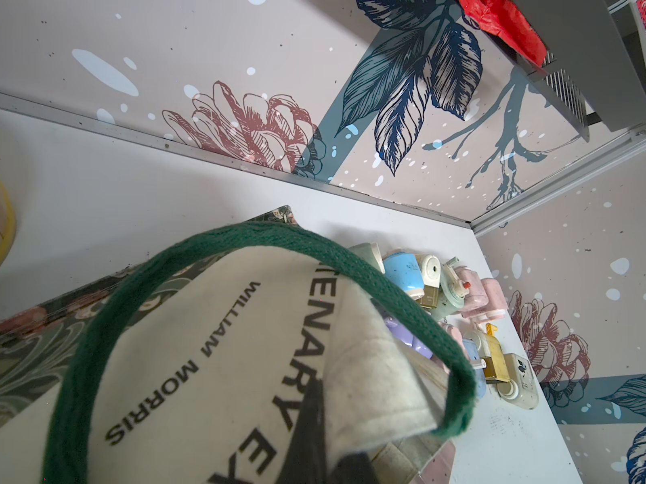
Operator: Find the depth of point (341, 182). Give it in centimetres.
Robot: 57.5 cm
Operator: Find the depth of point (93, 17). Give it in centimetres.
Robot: 27.5 cm
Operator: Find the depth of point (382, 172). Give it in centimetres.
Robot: 57.8 cm
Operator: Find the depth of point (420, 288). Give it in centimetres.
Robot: 42.0 cm
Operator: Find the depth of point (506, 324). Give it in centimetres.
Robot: 68.7 cm
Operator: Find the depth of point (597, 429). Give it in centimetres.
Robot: 61.8 cm
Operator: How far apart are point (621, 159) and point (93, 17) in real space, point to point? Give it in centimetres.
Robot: 98.2 cm
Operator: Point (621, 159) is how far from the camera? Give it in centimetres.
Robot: 61.5 cm
